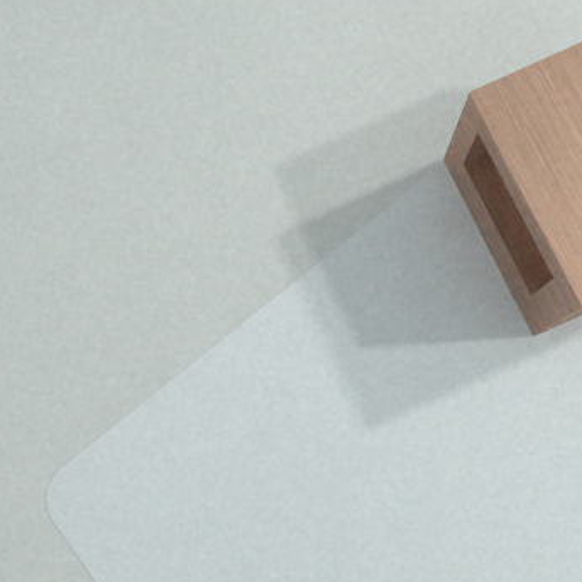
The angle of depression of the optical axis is 77 degrees.
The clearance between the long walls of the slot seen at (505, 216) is 2 cm.
